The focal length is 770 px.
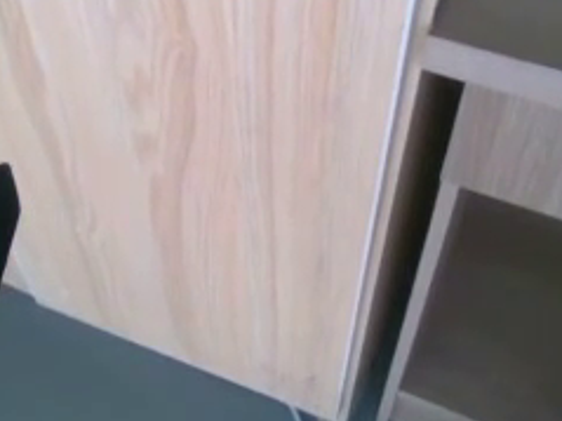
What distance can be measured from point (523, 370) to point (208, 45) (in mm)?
638

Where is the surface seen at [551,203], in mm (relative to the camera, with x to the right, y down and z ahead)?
(194, -5, 576)

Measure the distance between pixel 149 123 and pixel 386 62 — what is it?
23.3 centimetres

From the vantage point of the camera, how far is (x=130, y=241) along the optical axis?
831 millimetres

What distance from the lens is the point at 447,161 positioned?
588 mm

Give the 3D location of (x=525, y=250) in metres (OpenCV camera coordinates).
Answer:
(0.333, 0.055, 1.088)

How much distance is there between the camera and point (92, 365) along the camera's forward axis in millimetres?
1116

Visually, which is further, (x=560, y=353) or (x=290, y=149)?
(x=560, y=353)

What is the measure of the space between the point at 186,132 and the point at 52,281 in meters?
0.442

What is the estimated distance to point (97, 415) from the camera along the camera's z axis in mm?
1073

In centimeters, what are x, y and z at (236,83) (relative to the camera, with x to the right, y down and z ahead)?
(-3.5, -9.4, 57.7)

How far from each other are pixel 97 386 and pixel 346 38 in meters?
0.757

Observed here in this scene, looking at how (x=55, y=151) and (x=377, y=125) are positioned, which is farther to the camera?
(x=55, y=151)

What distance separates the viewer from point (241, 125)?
614mm

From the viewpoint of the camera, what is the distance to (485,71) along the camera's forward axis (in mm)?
492

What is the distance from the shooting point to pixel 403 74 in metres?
0.514

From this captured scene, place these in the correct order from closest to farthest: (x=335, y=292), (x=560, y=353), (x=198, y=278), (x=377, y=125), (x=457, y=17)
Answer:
1. (x=457, y=17)
2. (x=377, y=125)
3. (x=335, y=292)
4. (x=198, y=278)
5. (x=560, y=353)

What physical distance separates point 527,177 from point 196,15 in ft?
0.854

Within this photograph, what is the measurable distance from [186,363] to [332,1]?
743 millimetres

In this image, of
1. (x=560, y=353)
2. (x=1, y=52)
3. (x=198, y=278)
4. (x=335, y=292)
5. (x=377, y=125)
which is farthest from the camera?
(x=560, y=353)

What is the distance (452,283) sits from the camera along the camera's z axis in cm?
105.0

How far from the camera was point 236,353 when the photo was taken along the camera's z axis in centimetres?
94.4

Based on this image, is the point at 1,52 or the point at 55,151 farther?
the point at 55,151
